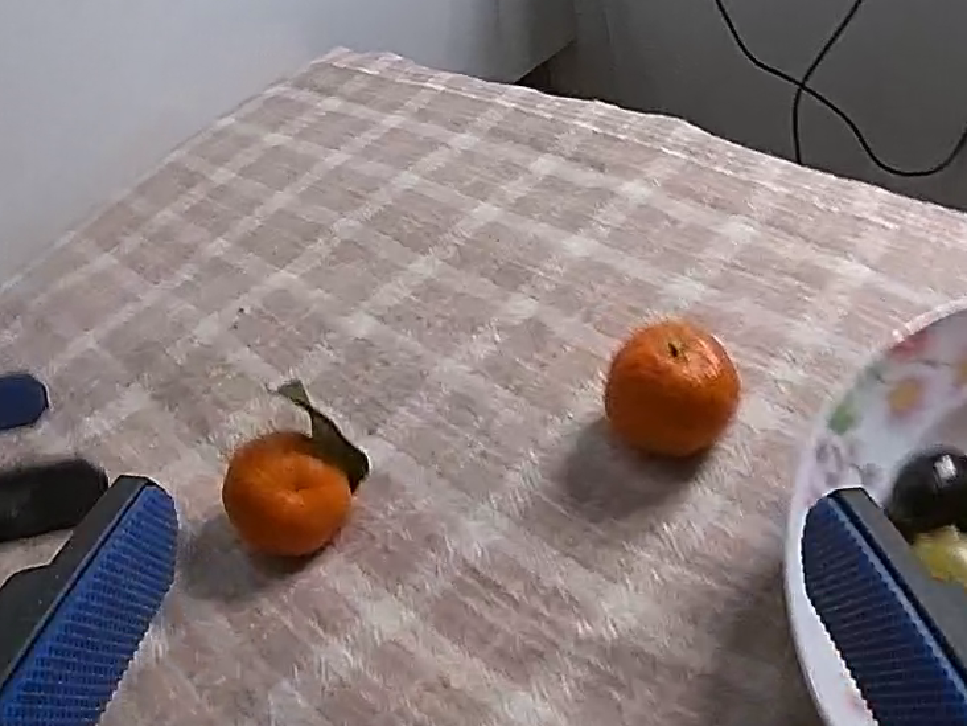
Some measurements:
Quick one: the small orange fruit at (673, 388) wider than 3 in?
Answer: nope
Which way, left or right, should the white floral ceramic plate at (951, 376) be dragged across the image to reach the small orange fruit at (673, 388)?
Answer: left
